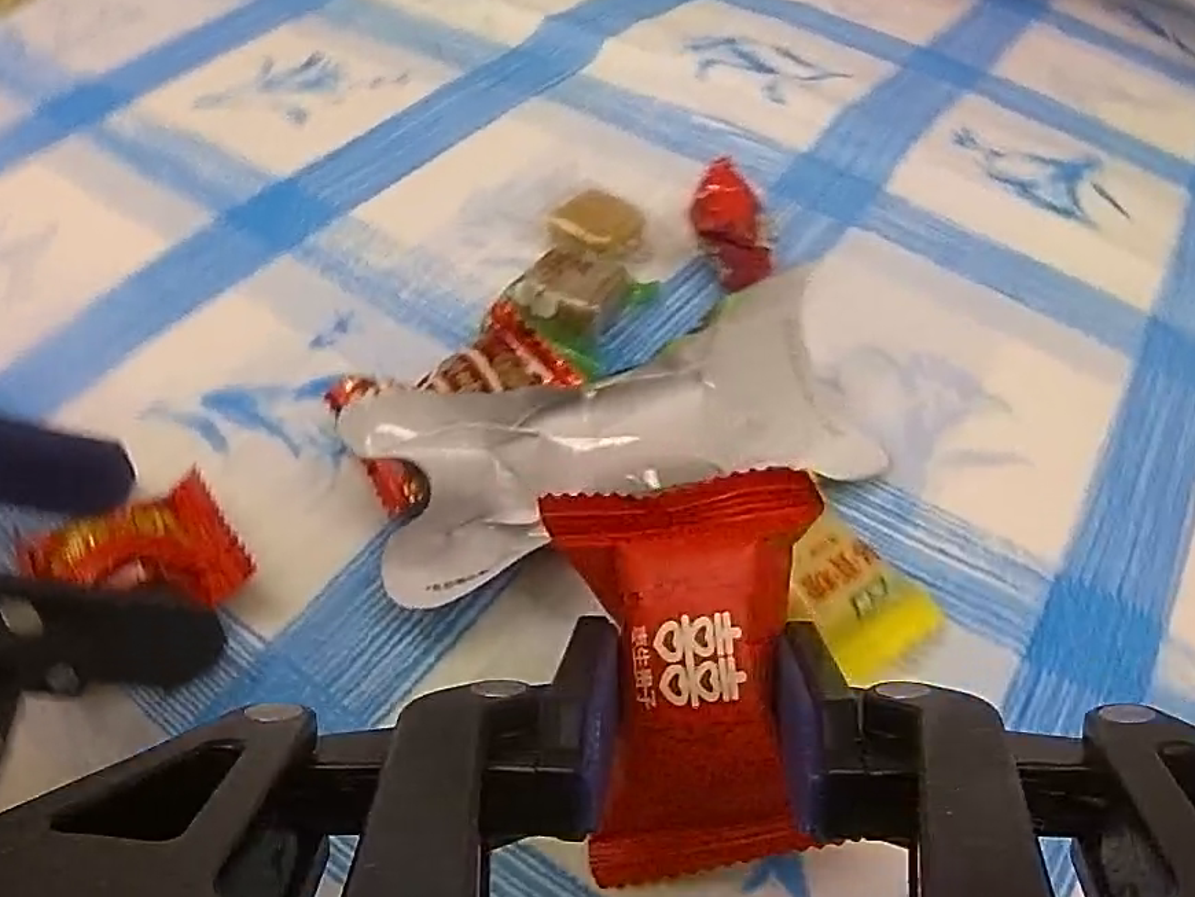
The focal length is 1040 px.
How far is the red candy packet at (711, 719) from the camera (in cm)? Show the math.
Physical size: about 5.2 cm
Edges: (677, 487), (732, 862)
Apparent size = sqrt((732 - 677)^2 + (862 - 487)^2) = 379 px
Depth = focal length * physical size / apparent size = 1040 * 5.2 / 379 = 14.3 cm
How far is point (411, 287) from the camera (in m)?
0.25
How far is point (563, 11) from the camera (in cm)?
37.2
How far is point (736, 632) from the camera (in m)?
0.13
